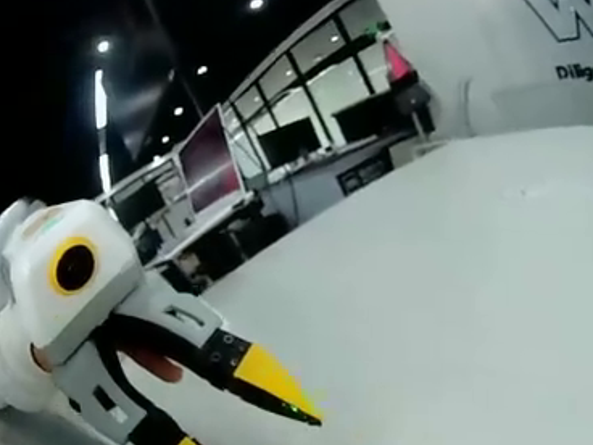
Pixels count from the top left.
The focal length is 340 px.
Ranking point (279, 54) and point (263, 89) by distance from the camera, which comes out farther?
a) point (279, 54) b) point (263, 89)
b
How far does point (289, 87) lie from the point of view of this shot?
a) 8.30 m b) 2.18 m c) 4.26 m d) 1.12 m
c
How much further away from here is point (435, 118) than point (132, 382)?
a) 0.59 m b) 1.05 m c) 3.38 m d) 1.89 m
d
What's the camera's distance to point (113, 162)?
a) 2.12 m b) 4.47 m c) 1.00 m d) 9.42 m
b
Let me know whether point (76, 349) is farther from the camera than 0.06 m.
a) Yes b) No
a
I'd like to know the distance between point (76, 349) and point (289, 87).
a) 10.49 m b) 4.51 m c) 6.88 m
b
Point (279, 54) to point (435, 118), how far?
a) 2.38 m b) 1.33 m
a
